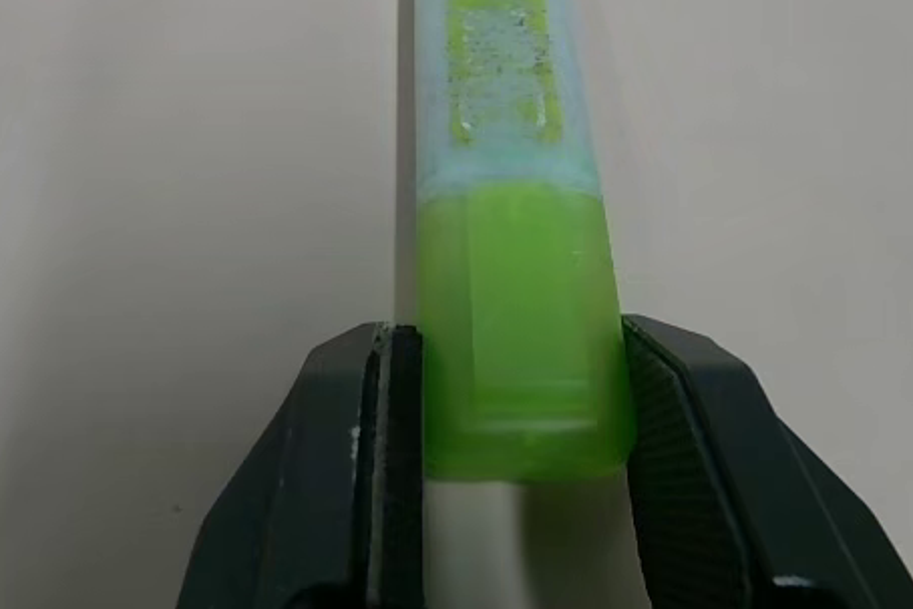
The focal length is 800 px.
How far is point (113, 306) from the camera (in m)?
0.107
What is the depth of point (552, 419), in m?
0.082
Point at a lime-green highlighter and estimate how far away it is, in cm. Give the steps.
Location: (509, 238)
Endpoints: (413, 191), (597, 171)
Size in pixels = √((597 − 413)² + (191 − 171)²) = 185 px
Physical size ≈ 2.3 cm
Distance from the camera = focal length × physical size / size in pixels = 800 × 2.3 / 185 = 9.9 cm
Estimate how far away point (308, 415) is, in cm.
6.9
